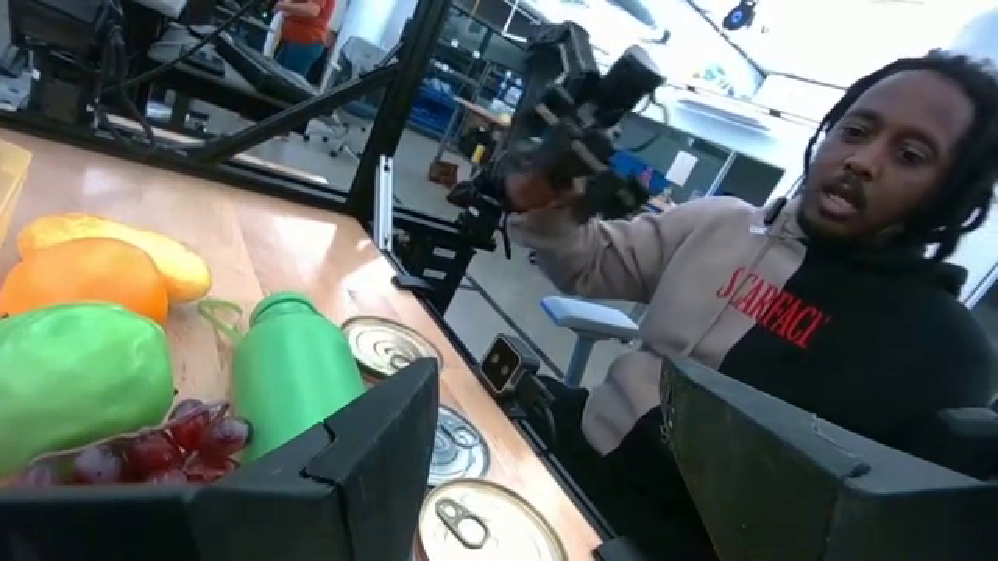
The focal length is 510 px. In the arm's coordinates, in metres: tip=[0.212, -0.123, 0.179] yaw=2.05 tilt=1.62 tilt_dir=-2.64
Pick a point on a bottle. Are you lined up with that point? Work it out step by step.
Bottle: at (297, 373)
Going straight down, the gripper lands: below the picture
Error right in the picture ≈ -0.081 m
Error up in the picture ≈ 0.149 m
Picture right, in the arm's axes = (cos(yaw), sin(yaw)) = (cos(2.05), sin(2.05)) = (-0.461, 0.887)
Picture up, in the arm's axes = (-sin(yaw), cos(yaw)) = (-0.887, -0.461)
Move = error right × picture right + error up × picture up = -0.081 × (-0.461, 0.887) + 0.149 × (-0.887, -0.461) = (-0.095, -0.141) m
Goal = tip + move = (0.212, -0.123) + (-0.095, -0.141) = (0.117, -0.264) m
Distance to move = √((-0.095)² + (-0.141)²) = 0.170 m
Lined up (within 0.02 m)? 0.170 ≥ 0.02, so no
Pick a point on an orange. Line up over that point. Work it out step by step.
Orange: at (88, 270)
Going straight down, the gripper lands: below the picture
Error right in the picture ≈ -0.215 m
Error up in the picture ≈ 0.172 m
Picture right, in the arm's axes = (cos(yaw), sin(yaw)) = (cos(2.05), sin(2.05)) = (-0.461, 0.887)
Picture up, in the arm's axes = (-sin(yaw), cos(yaw)) = (-0.887, -0.461)
Move = error right × picture right + error up × picture up = -0.215 × (-0.461, 0.887) + 0.172 × (-0.887, -0.461) = (-0.053, -0.270) m
Goal = tip + move = (0.212, -0.123) + (-0.053, -0.270) = (0.159, -0.393) m
Distance to move = √((-0.053)² + (-0.270)²) = 0.275 m
Lined up already (within 0.02 m)? 0.275 ≥ 0.02, so no
